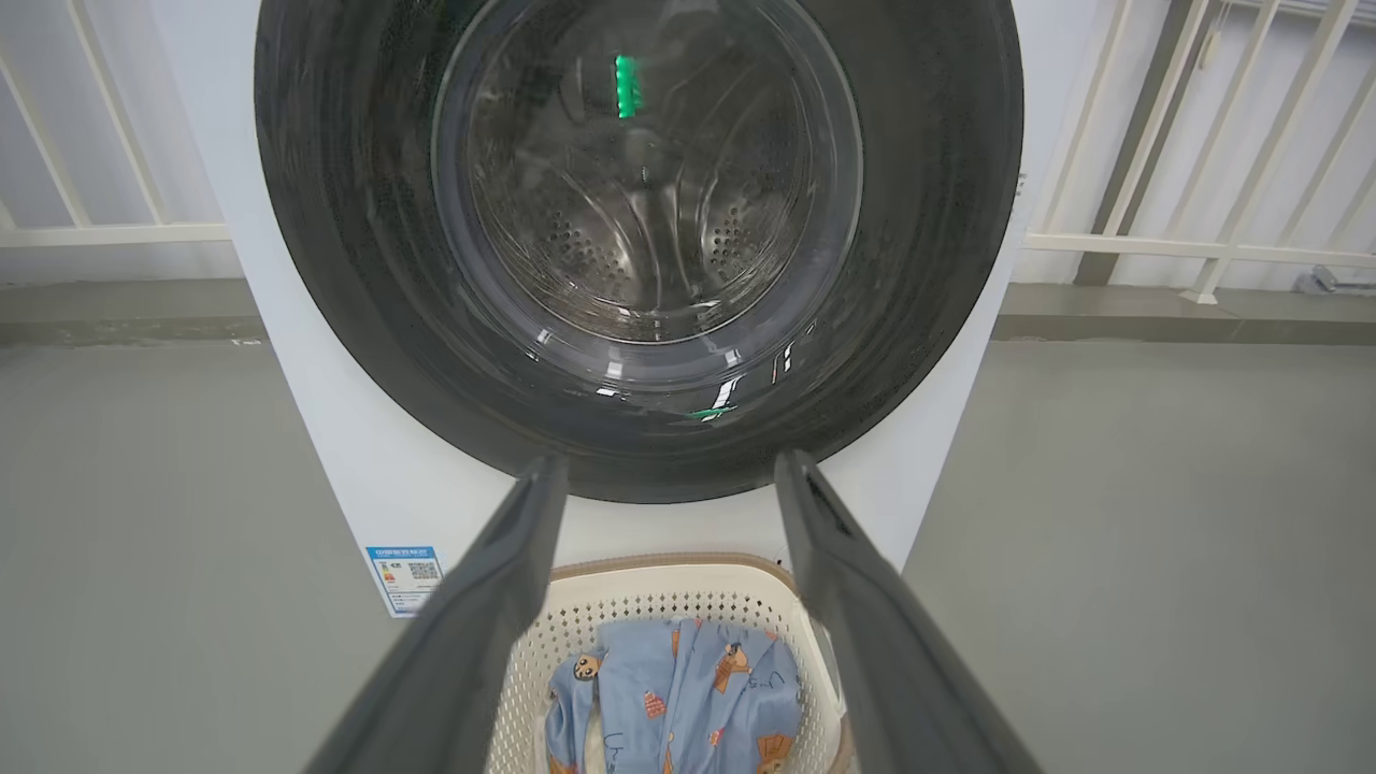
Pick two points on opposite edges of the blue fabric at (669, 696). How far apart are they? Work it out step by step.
True size ~ 20.5 cm
Edges: (556, 696), (798, 696)
Size in the image = 798 - 556 = 242 px
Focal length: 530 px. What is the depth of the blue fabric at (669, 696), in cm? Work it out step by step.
Distance from the camera = focal length * true size / size in the image = 530 * 20.5 / 242 = 44.9 cm
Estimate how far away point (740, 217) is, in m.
0.42
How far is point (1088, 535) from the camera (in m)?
0.73
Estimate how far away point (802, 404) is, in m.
0.42
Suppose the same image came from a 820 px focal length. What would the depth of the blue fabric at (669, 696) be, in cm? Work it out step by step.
Distance from the camera = focal length * true size / size in the image = 820 * 20.5 / 242 = 69.5 cm
